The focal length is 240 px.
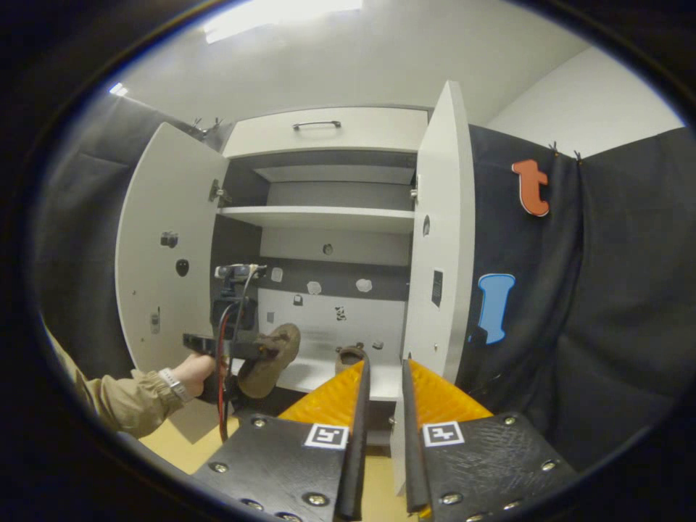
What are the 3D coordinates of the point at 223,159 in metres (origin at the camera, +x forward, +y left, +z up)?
(0.478, 0.323, 0.286)

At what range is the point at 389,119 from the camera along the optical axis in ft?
1.429

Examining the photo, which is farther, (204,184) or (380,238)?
(380,238)

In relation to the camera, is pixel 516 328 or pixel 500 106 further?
pixel 500 106

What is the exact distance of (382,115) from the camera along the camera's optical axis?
0.438m

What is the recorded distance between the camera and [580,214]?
58.3 cm

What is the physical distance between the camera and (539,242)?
0.661 meters

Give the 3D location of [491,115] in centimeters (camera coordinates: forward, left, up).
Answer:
(170.4, -144.7, 183.0)

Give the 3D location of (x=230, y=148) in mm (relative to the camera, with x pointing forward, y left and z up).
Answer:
(485, 314, 322)

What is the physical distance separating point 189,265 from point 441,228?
0.492 metres

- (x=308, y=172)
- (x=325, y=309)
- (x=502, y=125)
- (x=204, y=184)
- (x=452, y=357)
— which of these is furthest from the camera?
(x=502, y=125)

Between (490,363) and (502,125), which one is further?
(502,125)

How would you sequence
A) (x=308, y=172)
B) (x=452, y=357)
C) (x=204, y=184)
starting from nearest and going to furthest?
1. (x=452, y=357)
2. (x=204, y=184)
3. (x=308, y=172)

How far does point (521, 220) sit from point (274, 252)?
35.26 inches

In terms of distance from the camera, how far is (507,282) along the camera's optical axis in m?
0.678

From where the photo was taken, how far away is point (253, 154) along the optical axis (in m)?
0.484

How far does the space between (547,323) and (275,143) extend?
3.768ft

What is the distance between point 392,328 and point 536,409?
965 millimetres

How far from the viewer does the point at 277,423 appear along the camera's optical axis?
66mm

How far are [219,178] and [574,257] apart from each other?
1.241 meters

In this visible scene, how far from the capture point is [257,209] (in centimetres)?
51.1

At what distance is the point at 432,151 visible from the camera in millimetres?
287

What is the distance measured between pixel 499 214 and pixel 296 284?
0.760 m
